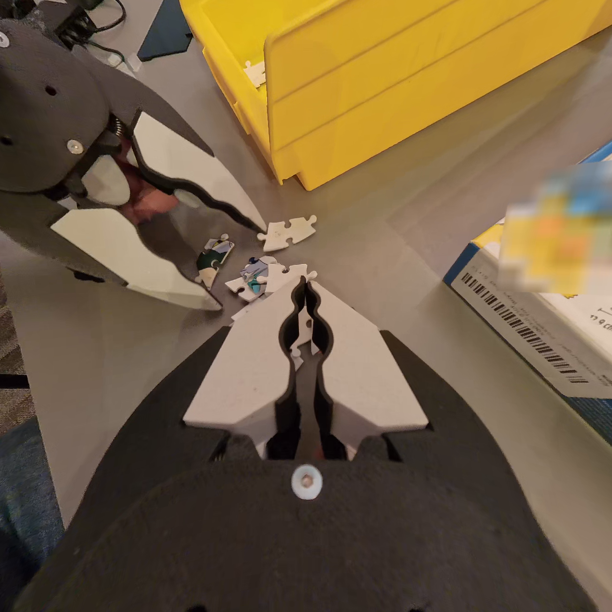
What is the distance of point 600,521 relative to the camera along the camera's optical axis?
0.379ft

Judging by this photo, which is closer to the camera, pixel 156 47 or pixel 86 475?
pixel 86 475

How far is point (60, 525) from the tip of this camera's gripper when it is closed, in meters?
0.25

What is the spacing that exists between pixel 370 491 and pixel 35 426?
318mm

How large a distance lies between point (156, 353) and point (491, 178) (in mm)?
265

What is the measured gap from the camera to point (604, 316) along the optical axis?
0.321 ft

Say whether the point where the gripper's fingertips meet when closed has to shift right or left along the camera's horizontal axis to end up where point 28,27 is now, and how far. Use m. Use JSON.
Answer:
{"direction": "left", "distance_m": 0.121}

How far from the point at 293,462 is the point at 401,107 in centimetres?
20.8

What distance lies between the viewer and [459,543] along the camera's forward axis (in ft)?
0.14

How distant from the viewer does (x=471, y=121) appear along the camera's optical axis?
192mm

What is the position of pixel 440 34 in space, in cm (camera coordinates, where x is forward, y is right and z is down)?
(13.4, 7.0, -14.2)

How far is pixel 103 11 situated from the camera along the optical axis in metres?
0.39

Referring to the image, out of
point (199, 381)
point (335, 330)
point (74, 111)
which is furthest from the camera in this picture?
point (74, 111)

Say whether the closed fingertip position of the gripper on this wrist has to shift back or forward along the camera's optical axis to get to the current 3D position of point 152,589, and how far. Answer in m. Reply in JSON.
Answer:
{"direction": "back", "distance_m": 0.115}

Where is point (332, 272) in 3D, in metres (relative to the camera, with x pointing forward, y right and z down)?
(0.178, 0.018, -0.023)

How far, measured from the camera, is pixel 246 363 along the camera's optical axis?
3.18 inches

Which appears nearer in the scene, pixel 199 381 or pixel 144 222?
pixel 199 381

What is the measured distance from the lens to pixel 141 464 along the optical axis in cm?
5.6

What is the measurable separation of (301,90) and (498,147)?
0.15m

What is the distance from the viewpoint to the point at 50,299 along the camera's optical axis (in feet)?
0.73

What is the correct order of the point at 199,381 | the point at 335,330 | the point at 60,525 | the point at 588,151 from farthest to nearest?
the point at 60,525, the point at 588,151, the point at 335,330, the point at 199,381

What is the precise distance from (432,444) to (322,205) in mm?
176

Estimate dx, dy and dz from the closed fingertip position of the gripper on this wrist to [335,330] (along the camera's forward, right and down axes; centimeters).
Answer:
(-5.7, 1.1, 2.4)

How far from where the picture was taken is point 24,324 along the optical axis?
0.717ft

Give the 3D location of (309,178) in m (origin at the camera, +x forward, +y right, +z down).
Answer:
(0.187, 0.002, -0.093)

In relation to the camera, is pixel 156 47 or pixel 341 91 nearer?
pixel 341 91

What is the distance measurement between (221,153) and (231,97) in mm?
55
